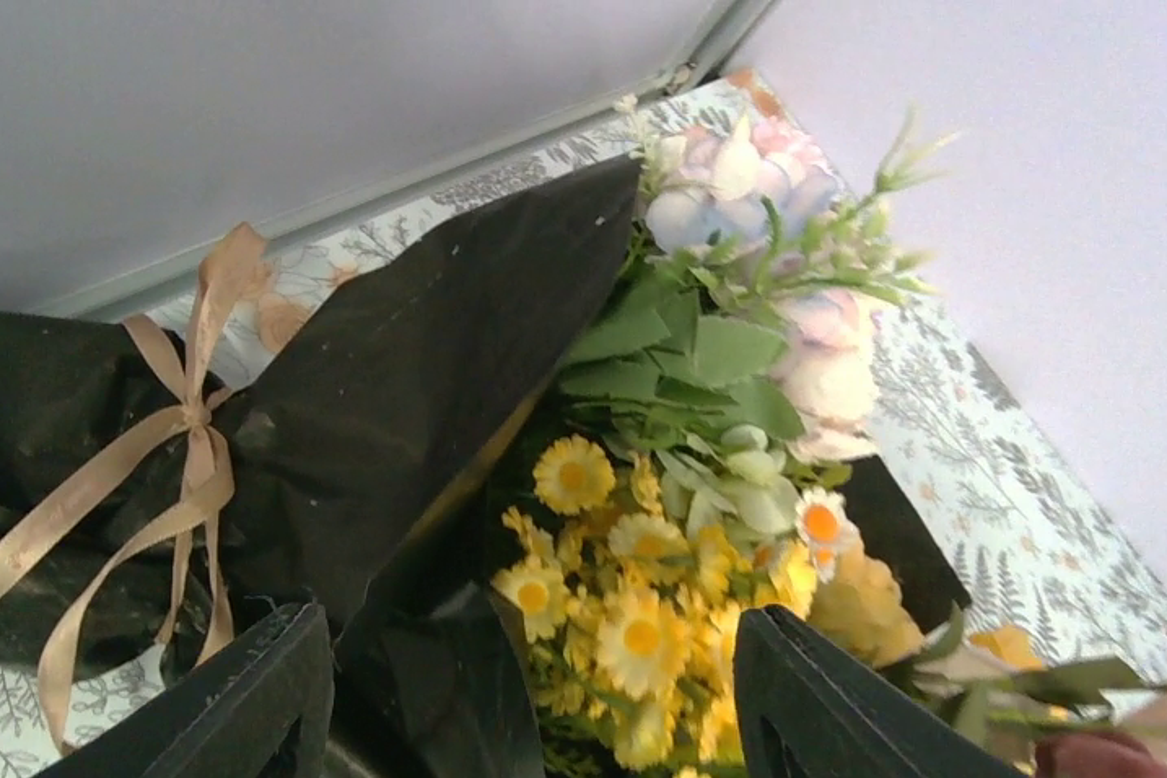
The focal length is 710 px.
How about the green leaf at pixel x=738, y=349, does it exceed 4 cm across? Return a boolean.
False
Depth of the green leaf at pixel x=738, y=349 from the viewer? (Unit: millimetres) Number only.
199
